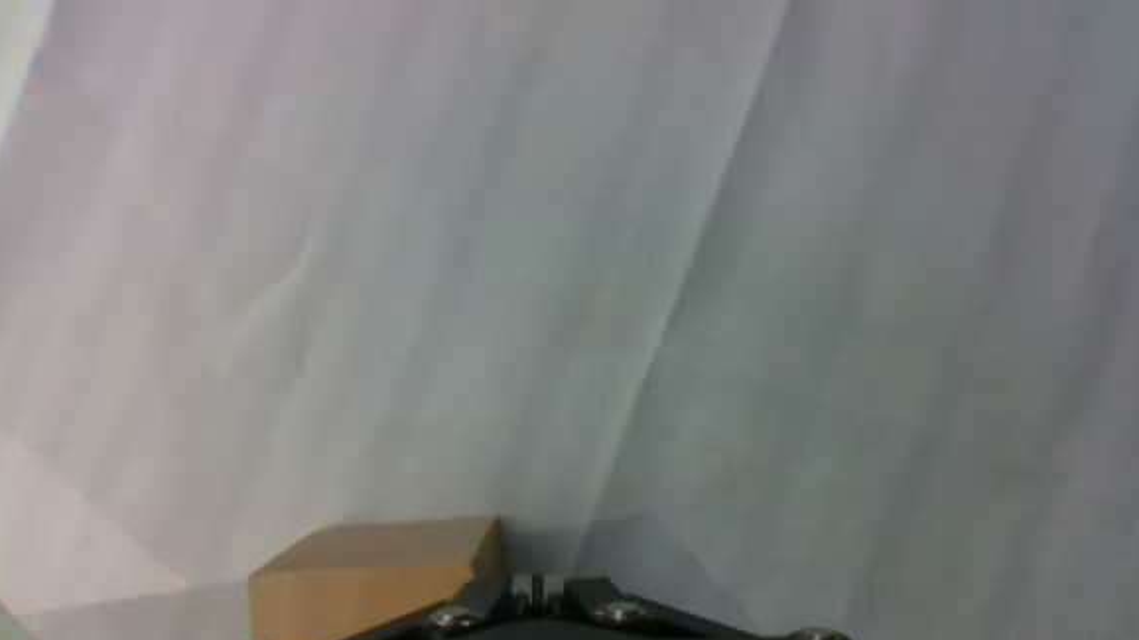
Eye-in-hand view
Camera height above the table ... 29cm.
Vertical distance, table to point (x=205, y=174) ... 0cm.
